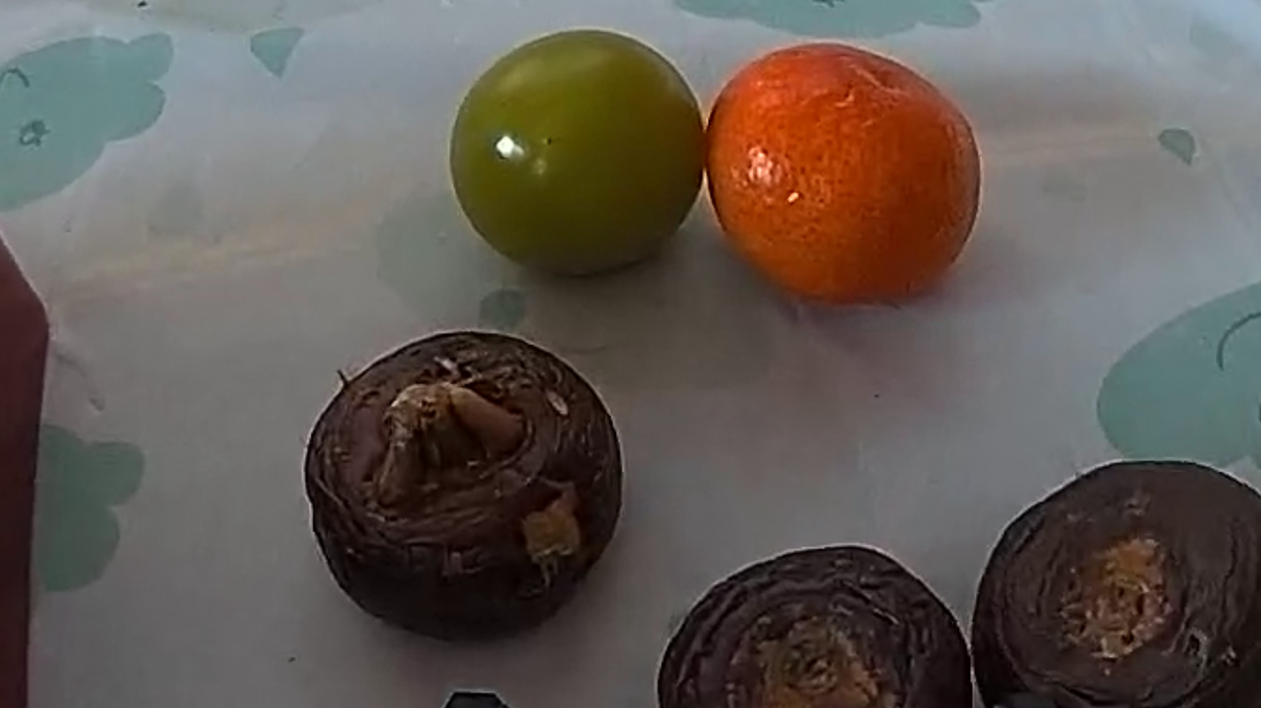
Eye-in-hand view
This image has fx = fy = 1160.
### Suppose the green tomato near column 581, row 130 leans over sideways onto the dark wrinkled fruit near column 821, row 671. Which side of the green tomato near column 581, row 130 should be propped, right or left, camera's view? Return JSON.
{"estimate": "right"}

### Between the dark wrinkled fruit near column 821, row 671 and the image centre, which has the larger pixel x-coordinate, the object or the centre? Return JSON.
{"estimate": "the object"}

